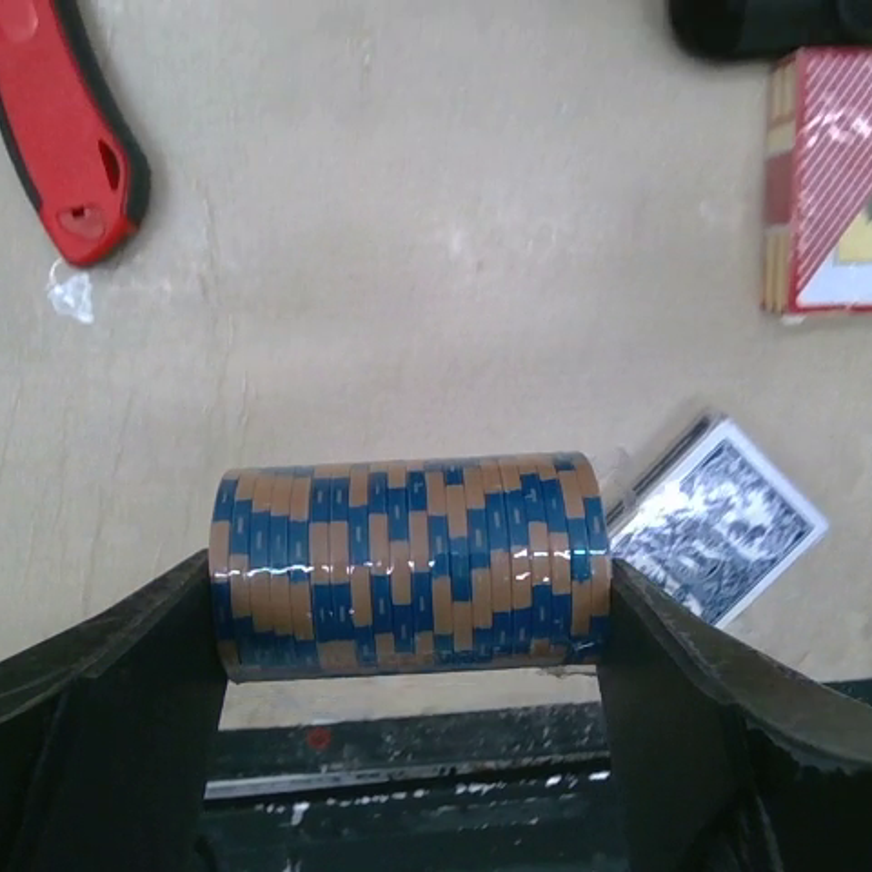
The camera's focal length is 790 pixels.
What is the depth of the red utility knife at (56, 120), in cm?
25.6
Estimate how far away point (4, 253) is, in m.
0.279
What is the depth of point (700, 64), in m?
0.284
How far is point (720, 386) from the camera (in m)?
0.312
